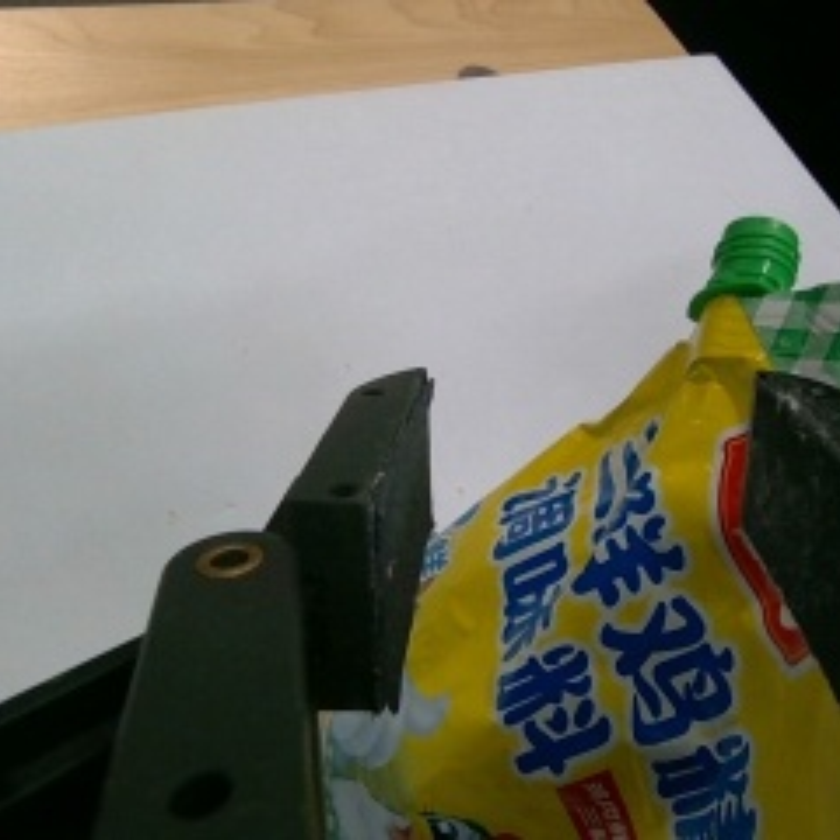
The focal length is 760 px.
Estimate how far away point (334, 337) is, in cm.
30.5
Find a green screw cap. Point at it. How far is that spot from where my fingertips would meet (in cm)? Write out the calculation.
Where the fingertips would meet: at (582, 433), depth: about 11.2 cm
Green screw cap: at (754, 264), depth: about 14.0 cm
Ahead = object depth - fingertip depth = 14.0 - 11.2 = 2.8 cm
Right of the fingertips: about 3.4 cm
Down from the fingertips: about -3.1 cm
Total distance = sqrt(ahead^2 + right^2 + down^2) = sqrt(2.8^2 + 3.4^2 + (-3.1)^2) = 5.4 cm
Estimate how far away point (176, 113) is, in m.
0.32
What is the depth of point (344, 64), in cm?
41.3
